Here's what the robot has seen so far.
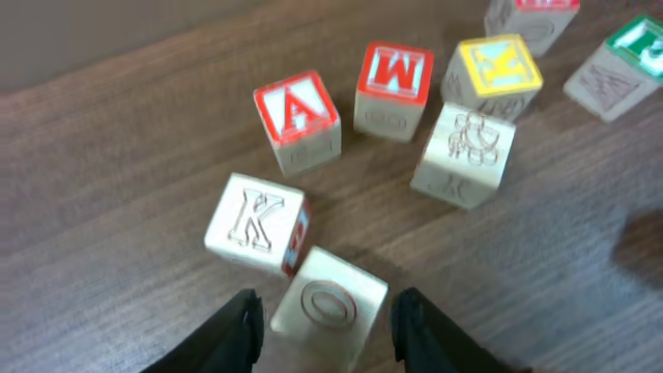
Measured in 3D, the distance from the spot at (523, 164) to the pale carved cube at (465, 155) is 5.4 cm.
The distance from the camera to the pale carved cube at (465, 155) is 13.8 cm.
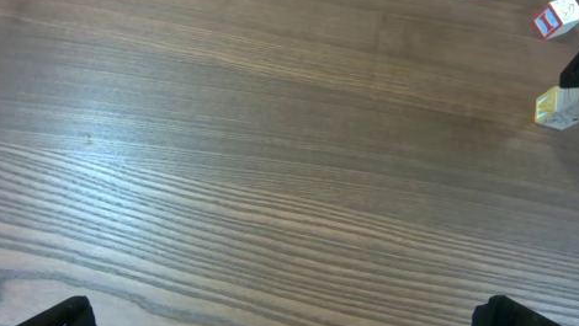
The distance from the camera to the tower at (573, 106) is 37.7 cm.
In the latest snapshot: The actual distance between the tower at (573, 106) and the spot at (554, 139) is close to 4.9 cm.
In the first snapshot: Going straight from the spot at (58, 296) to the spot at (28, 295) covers 1.4 cm.
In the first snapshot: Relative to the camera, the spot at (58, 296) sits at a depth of 15.1 cm.
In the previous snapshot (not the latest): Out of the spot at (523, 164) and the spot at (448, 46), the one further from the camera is the spot at (448, 46).
